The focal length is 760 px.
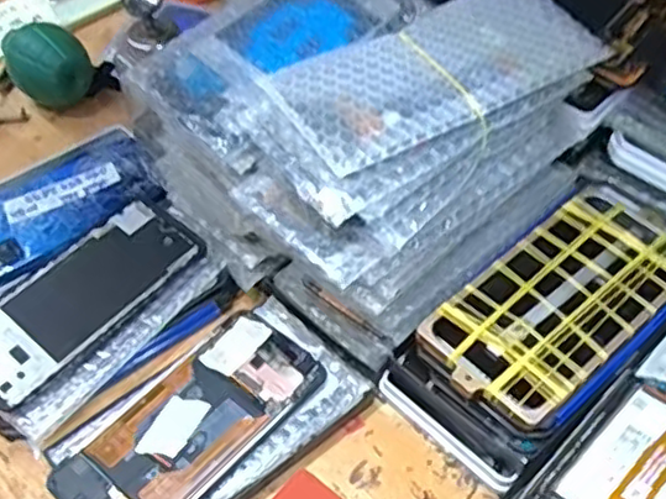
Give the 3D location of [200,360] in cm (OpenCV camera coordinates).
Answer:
(-7.8, 6.6, 43.6)

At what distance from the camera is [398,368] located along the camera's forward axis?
17.51 inches

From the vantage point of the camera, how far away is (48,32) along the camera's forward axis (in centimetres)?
59.9

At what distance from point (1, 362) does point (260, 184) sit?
186 mm

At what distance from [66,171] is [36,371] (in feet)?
0.591

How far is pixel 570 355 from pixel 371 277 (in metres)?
0.116

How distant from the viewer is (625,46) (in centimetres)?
45.6

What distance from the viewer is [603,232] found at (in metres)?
0.466

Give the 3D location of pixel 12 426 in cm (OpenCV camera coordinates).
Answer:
(-18.6, 10.3, 42.1)

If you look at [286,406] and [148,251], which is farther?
[148,251]

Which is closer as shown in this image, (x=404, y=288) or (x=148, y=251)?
(x=404, y=288)

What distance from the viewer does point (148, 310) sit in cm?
45.9

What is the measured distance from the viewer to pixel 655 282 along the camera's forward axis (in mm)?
443

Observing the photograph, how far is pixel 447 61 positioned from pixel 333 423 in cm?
20.6

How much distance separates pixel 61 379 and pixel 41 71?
0.890 ft

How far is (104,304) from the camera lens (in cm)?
45.3

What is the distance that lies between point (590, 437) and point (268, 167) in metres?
0.225

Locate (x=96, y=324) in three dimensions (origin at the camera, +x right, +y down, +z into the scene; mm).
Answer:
(-142, 46, 446)

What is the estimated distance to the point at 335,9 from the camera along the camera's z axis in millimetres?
465

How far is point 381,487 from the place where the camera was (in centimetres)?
41.2
